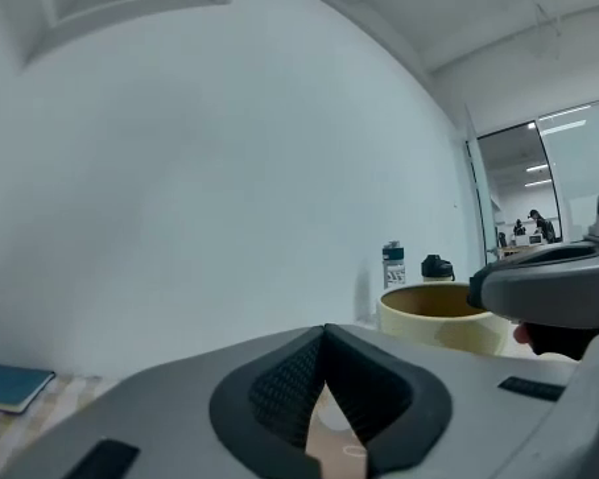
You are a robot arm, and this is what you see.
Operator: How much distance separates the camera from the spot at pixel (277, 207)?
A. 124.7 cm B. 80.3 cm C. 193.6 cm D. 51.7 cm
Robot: D.
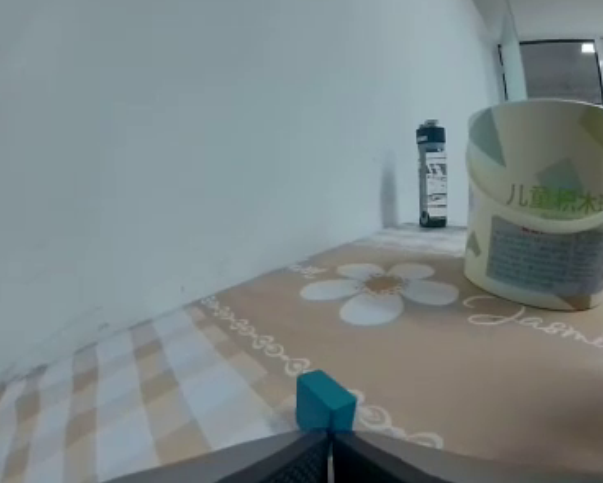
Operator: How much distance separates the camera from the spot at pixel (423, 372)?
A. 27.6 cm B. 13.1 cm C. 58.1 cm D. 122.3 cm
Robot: B.
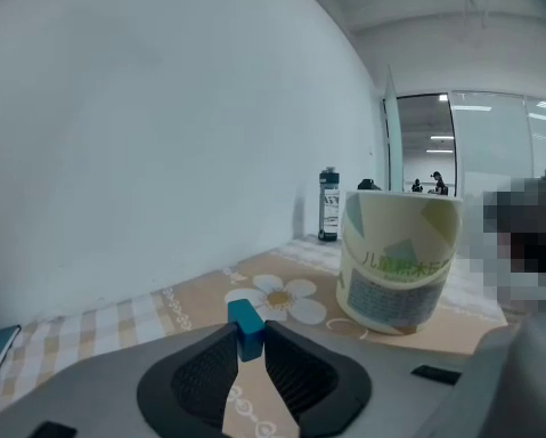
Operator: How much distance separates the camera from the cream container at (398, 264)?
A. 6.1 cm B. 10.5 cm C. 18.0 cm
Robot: C.
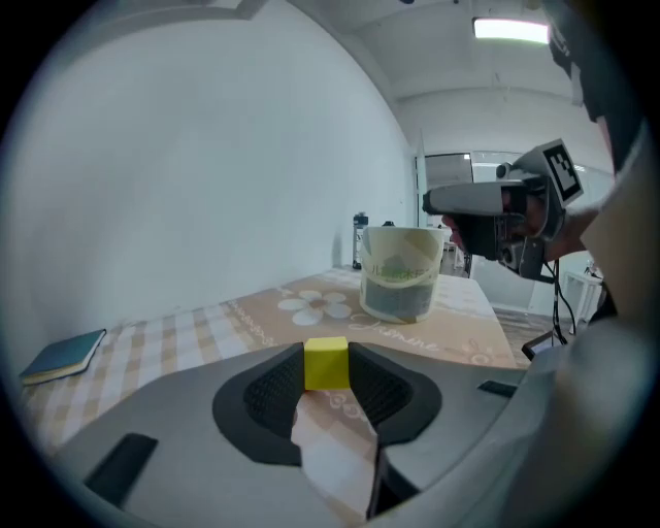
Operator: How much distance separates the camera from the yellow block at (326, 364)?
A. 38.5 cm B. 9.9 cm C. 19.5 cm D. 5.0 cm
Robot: B.
